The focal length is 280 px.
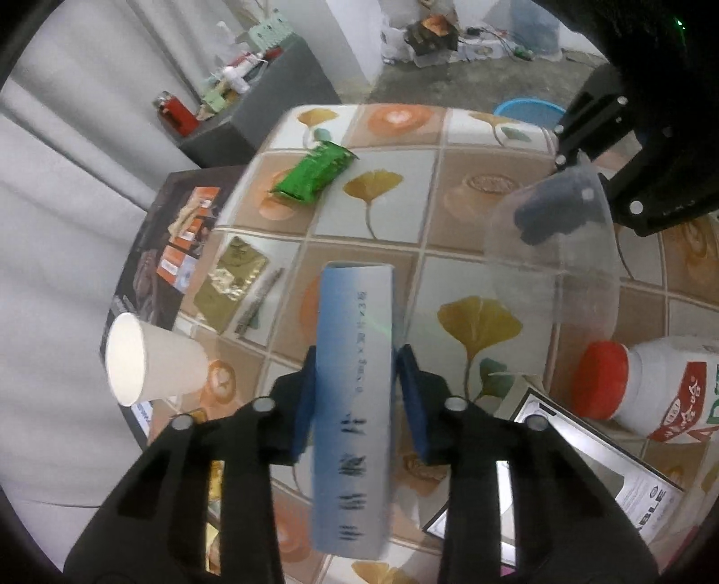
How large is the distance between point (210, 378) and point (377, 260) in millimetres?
183

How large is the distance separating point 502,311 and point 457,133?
16.0 cm

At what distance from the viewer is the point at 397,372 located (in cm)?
10.5

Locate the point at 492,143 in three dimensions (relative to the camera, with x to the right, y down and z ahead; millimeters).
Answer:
(110, -119, 191)

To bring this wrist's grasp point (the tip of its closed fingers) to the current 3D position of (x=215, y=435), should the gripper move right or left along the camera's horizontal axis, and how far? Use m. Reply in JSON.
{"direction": "left", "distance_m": 0.042}

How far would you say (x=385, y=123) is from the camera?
24.2 centimetres

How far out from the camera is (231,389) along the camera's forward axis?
0.677ft

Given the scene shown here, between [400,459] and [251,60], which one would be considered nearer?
[400,459]

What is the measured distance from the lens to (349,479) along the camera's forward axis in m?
0.084

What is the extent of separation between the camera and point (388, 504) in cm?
8.5

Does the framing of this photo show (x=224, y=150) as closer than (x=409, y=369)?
No

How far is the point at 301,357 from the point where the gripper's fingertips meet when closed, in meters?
0.078

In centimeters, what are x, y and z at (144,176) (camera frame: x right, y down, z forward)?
(-64.7, -32.6, 58.4)

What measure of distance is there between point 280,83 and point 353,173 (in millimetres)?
766

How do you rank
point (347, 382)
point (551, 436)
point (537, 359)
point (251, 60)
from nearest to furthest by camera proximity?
point (551, 436) < point (347, 382) < point (537, 359) < point (251, 60)

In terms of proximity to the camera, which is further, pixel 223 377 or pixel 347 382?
pixel 223 377

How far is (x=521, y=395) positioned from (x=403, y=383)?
0.056m

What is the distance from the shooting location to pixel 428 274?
0.178 metres

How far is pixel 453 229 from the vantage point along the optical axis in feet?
0.597

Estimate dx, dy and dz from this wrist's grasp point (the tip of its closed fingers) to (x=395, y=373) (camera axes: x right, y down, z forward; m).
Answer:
(0.013, -0.001, -0.028)

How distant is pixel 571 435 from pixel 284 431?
0.394ft

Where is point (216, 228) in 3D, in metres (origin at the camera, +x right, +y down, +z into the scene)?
(-0.160, -0.063, 0.269)

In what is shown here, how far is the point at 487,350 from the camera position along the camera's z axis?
14.9cm

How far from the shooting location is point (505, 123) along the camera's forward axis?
19.7 cm

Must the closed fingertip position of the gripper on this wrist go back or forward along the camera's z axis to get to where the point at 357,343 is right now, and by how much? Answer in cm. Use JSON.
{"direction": "back", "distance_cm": 3.0}

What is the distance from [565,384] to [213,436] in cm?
17.4

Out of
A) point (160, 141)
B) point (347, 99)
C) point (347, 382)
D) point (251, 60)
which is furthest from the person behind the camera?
point (347, 99)
